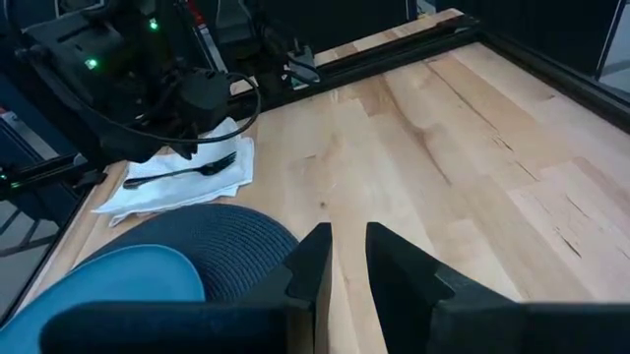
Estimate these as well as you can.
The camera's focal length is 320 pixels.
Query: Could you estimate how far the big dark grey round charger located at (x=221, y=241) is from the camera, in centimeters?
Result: Maybe 37.1 cm.
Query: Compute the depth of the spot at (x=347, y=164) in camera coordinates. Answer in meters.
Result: 0.412 m.
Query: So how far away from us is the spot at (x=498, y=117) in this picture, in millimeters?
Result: Its depth is about 395 mm.
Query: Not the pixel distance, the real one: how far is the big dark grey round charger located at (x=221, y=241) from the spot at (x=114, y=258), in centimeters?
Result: About 13.9 cm.
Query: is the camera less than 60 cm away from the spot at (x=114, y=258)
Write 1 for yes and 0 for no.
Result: 1
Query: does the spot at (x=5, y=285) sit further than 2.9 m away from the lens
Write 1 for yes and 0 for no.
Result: 0
